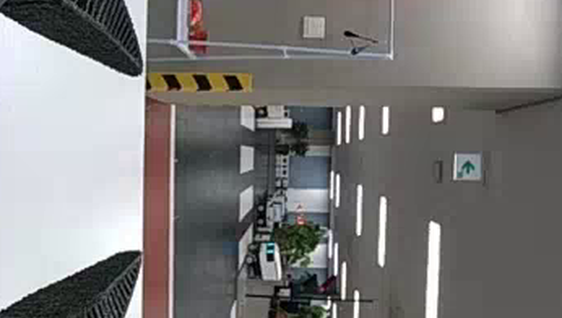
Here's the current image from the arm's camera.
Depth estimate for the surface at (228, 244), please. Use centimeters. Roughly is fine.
about 586 centimeters
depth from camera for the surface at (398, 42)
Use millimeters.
about 2063 millimeters
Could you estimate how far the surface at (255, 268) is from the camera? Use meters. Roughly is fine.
about 7.69 meters
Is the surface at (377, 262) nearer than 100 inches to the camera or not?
no
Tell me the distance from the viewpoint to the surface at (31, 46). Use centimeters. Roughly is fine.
about 37 centimeters
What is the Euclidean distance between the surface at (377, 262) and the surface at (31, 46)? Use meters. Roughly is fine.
about 7.03 meters
